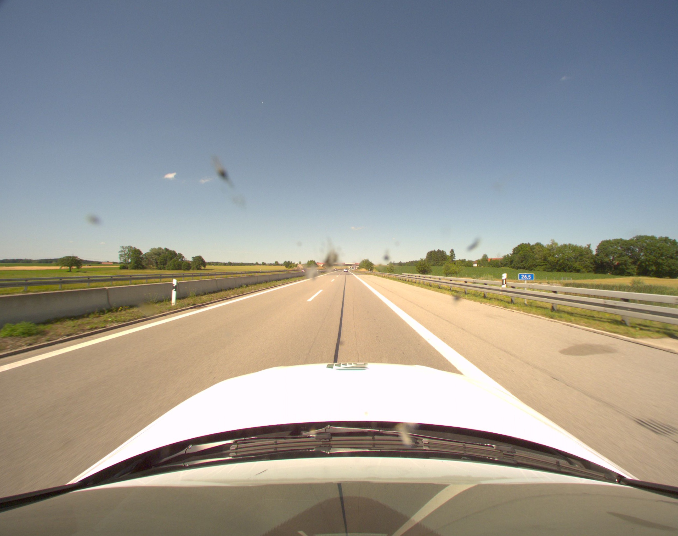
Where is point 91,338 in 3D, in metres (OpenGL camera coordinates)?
(-5.67, -1.59, -5.72)

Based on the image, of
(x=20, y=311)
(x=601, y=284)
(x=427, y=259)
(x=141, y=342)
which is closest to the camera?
(x=141, y=342)

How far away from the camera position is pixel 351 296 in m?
13.3

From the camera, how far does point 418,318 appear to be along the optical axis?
7.42 metres

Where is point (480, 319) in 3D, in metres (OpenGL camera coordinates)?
(3.91, -1.50, -7.27)

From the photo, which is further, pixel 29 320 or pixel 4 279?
pixel 4 279

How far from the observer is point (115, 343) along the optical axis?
5361mm

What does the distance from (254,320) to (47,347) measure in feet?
13.7

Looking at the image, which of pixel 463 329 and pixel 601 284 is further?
pixel 601 284

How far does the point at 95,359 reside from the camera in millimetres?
4290

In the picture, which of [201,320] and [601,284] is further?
[601,284]

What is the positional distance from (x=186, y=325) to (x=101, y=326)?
2.20 metres

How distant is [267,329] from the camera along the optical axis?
6.40 metres

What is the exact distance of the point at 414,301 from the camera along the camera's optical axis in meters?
11.2

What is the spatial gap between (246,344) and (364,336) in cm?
249

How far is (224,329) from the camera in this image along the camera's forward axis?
6.36m

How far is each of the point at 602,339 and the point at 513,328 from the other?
153 centimetres

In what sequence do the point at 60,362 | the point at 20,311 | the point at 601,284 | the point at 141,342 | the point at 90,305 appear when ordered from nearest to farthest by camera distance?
the point at 60,362, the point at 141,342, the point at 20,311, the point at 90,305, the point at 601,284

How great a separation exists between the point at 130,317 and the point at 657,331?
43.7 ft

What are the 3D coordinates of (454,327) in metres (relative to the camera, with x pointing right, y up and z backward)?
(2.73, -1.50, -6.28)

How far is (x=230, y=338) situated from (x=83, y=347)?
9.16 feet

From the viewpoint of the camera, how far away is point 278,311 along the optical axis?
29.9 feet

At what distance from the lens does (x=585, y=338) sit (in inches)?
207
